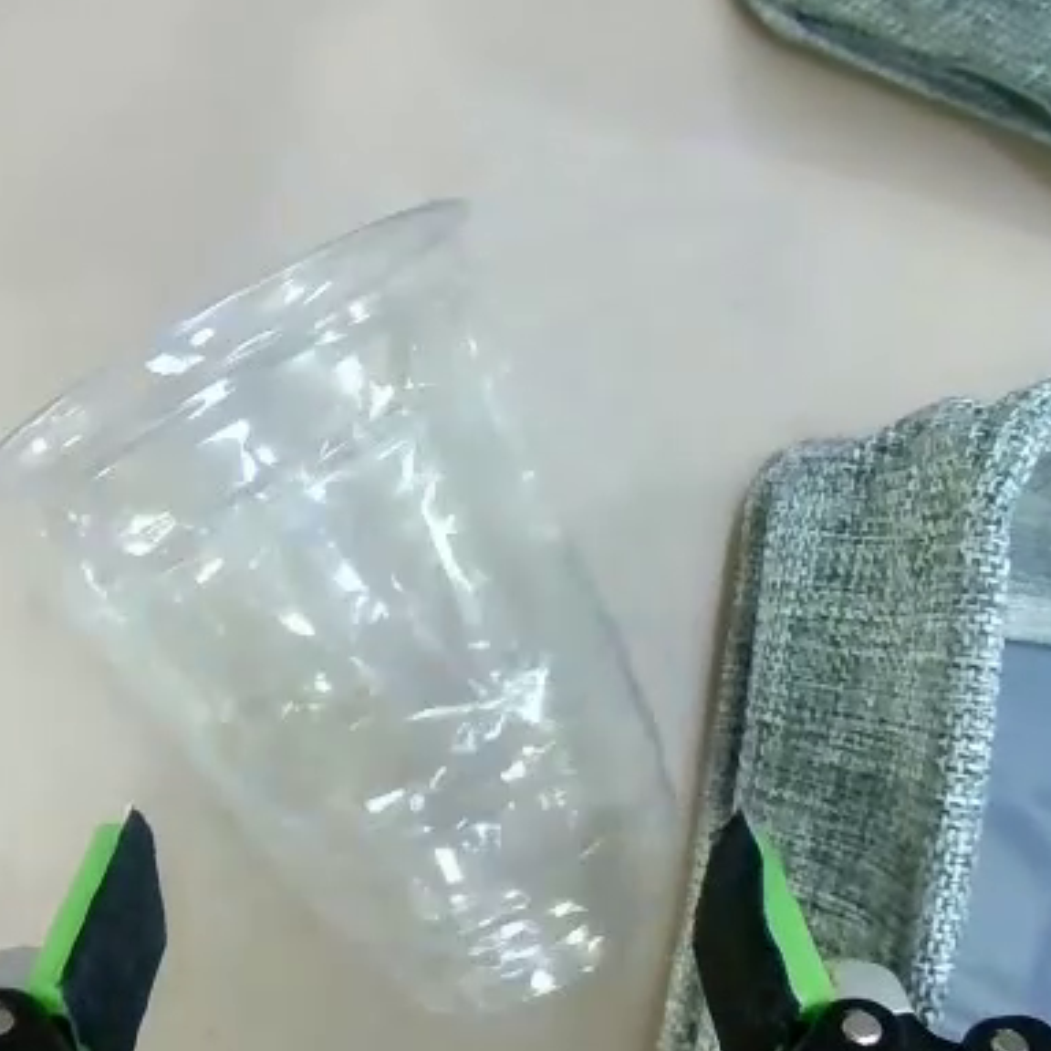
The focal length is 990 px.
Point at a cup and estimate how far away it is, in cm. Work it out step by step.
Pixel: (318, 704)
Edges: (190, 318), (549, 995)
Apparent size = sqrt((549 - 190)^2 + (995 - 318)^2) = 766 px
Actual size ≈ 15.7 cm
Depth = focal length * actual size / apparent size = 990 * 15.7 / 766 = 20.3 cm
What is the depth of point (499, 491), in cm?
19.1
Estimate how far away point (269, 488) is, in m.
0.188
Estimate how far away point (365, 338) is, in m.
0.187
